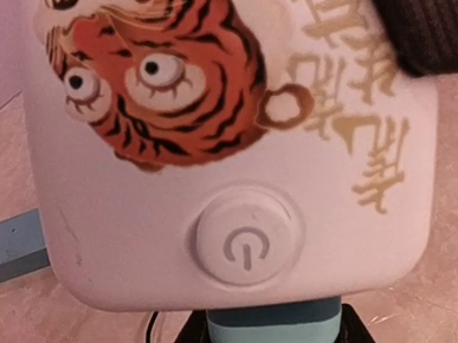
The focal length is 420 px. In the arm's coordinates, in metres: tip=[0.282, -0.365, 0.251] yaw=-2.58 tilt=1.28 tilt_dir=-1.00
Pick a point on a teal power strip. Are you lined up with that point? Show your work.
Teal power strip: at (2, 251)
Going straight down, the gripper lands at: (271, 322)
Gap right in the image ≈ -0.254 m
Gap up in the image ≈ 0.120 m
Image right, in the arm's axes = (cos(yaw), sin(yaw)) = (cos(-2.58), sin(-2.58)) = (-0.846, -0.533)
Image up, in the arm's axes = (-sin(yaw), cos(yaw)) = (0.533, -0.846)
Move = gap right × image right + gap up × image up = -0.254 × (-0.846, -0.533) + 0.120 × (0.533, -0.846) = (0.279, 0.034) m
Goal = tip + move = (0.282, -0.365) + (0.279, 0.034) = (0.561, -0.331) m
Distance to move = √(0.279² + 0.034²) = 0.281 m
Lined up (within 0.02 m)? 0.281 ≥ 0.02, so no
